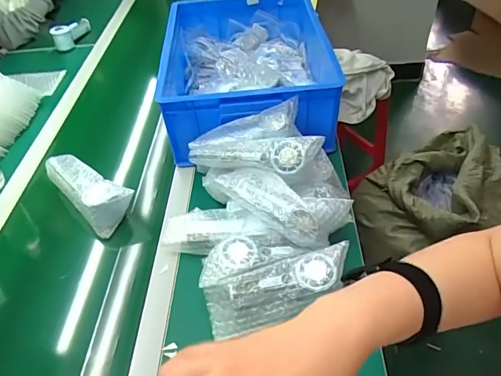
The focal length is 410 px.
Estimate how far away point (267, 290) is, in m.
0.55
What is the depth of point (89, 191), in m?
0.71
